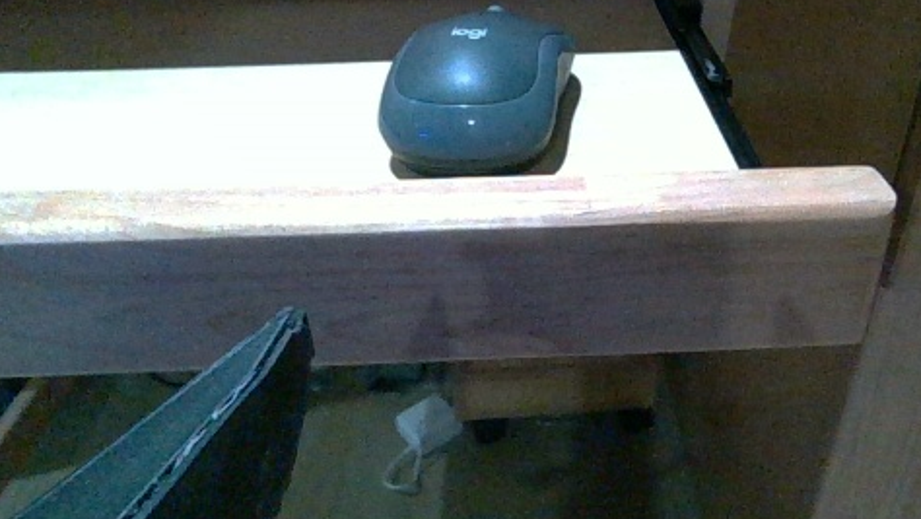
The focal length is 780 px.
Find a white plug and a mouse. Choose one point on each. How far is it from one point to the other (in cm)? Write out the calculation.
White plug: pixel (422, 436), depth ~ 113.2 cm
Mouse: pixel (475, 88), depth ~ 23.3 cm
Offset in the image plane ~ 45.5 cm
Depth offset = 113.2 - 23.3 = 89.9 cm
Distance = sqrt(offset in the image plane**2 + depth offset**2) = sqrt(45.5**2 + 89.9**2) = 100.8 cm
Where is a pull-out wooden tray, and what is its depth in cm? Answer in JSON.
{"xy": [403, 216], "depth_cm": 19.6}
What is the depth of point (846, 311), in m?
0.215
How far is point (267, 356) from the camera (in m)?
0.088
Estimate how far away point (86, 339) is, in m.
0.205
